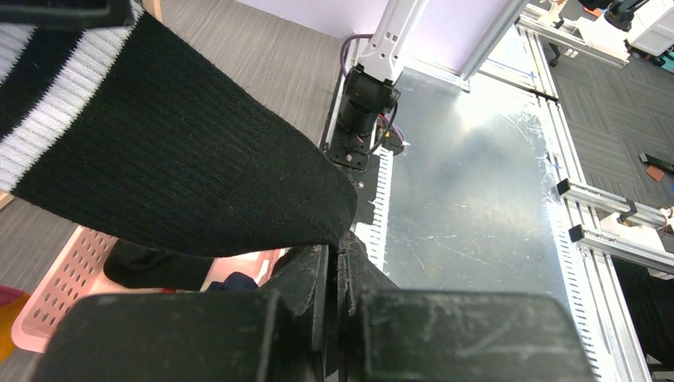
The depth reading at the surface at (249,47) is 69.4 centimetres.
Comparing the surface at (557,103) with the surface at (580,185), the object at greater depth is the surface at (557,103).
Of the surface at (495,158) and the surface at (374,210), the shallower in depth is the surface at (374,210).
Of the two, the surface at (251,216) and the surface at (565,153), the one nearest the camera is the surface at (251,216).
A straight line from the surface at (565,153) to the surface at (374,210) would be 55.3 centimetres long.
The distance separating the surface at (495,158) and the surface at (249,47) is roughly 56.0 centimetres.
